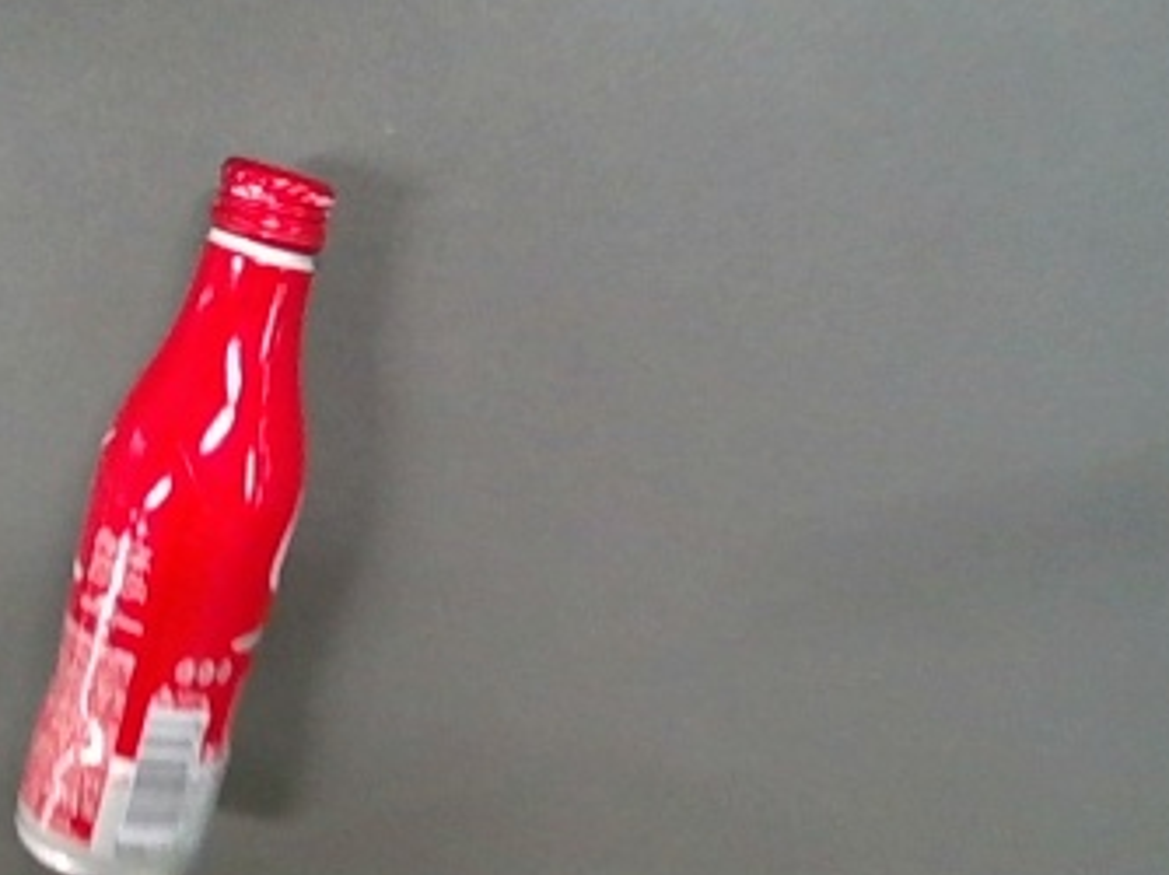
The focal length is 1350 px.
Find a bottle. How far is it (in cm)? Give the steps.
Pixel: (197, 477)
Edges: (88, 500), (285, 550)
Size in pixels = sqrt((285 - 88)**2 + (550 - 500)**2) = 203 px
True size ~ 5.1 cm
Depth = focal length * true size / size in pixels = 1350 * 5.1 / 203 = 33.9 cm
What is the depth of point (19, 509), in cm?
37.2
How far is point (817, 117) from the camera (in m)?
0.342
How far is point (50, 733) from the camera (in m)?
0.349
